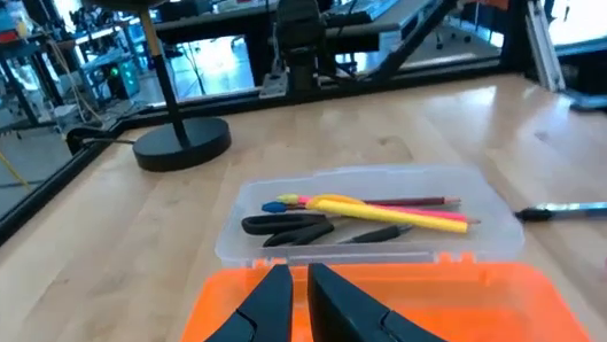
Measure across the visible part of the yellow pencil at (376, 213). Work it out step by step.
Actual size ≈ 13.3 cm
Endpoints: (306, 203), (467, 226)
Size in the image = √((467 − 306)² + (226 − 203)²) = 163 px
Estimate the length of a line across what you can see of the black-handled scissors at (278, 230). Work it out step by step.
Actual size ≈ 7.9 cm
Endpoints: (243, 230), (333, 230)
Size in the image = 333 − 243 = 90 px
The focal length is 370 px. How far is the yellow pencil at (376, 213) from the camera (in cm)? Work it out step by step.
Depth = focal length × actual size ÷ size in the image = 370 × 13.3 ÷ 163 = 30.2 cm
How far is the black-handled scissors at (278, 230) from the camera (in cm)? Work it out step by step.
Depth = focal length × actual size ÷ size in the image = 370 × 7.9 ÷ 90 = 32.5 cm
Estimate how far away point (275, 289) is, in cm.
8.6
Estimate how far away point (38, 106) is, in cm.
380.4
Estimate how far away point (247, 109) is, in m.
0.699
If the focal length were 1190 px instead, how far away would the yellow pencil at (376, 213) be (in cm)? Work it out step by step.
Depth = focal length × actual size ÷ size in the image = 1190 × 13.3 ÷ 163 = 97.1 cm
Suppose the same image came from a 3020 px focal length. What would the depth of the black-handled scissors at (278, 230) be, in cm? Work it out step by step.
Depth = focal length × actual size ÷ size in the image = 3020 × 7.9 ÷ 90 = 265.1 cm
